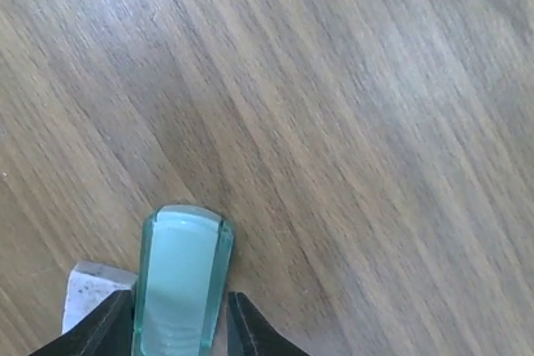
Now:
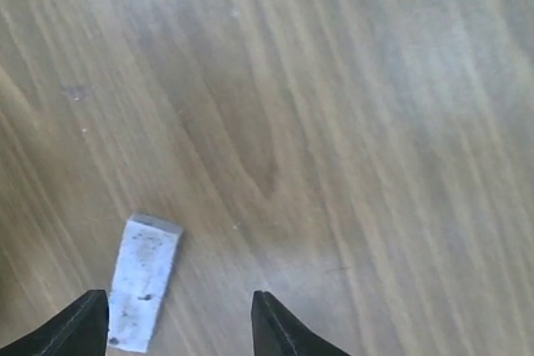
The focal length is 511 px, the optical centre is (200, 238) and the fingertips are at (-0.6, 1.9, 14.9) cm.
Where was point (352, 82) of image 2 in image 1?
[301, 77]
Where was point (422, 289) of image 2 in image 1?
[424, 310]
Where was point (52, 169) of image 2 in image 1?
out of view
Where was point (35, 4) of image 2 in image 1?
out of view
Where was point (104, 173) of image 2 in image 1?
[35, 220]
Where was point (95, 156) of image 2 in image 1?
[22, 202]
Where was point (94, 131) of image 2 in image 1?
[16, 174]
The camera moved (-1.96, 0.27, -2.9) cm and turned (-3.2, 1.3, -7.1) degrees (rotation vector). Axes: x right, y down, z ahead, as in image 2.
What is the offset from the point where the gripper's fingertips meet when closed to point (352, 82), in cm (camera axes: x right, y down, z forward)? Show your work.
Match in image 1: (301, 77)
Lens distortion: small
Corrected for the turn = (301, 77) rotated by (3.2, -1.3, 7.1) degrees = (312, 59)
Shift in x = 312 - 352 = -40 px
Pixels from centre = 312 - 200 = 112 px
Depth = (focal length · move right - pixels from centre · move ahead) / shift = (511 · (-1.96) - 112 · (-2.9)) / (-40) = (-1001.56 - (-324.8)) / (-40) = -676.76 / (-40) = 16.9 cm
Right of the camera = (x - centre x) · depth / focal length = (352 - 200) · 16.9 / 511 = 5.0 cm
Down from the camera = (y - centre y) · depth / focal length = (82 - 238) · 16.9 / 511 = -5.2 cm
From the fingertips = (right, down, depth) - fingertips = (5.0, -5.2, 16.9) - (-0.6, 1.9, 14.9) = (5.6, -7.1, 2.0) cm
Would closing now pinch that exact spot? no
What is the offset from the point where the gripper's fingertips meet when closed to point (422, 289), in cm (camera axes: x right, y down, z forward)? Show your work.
Match in image 1: (424, 310)
Lens distortion: small
Corrected for the turn = (424, 310) rotated by (3.2, -1.3, 7.1) degrees = (400, 307)
Shift in x = 400 - 422 = -22 px
Pixels from centre = 400 - 200 = 200 px
Depth = (focal length · move right - pixels from centre · move ahead) / shift = (511 · (-1.96) - 200 · (-2.9)) / (-22) = (-1001.56 - (-580)) / (-22) = -421.56 / (-22) = 19.2 cm
Right of the camera = (x - centre x) · depth / focal length = (422 - 200) · 19.2 / 511 = 8.3 cm
Down from the camera = (y - centre y) · depth / focal length = (289 - 238) · 19.2 / 511 = 1.9 cm
From the fingertips = (right, down, depth) - fingertips = (8.3, 1.9, 19.2) - (-0.6, 1.9, 14.9) = (8.9, 0.0, 4.3) cm
Would closing now pinch that exact spot? no
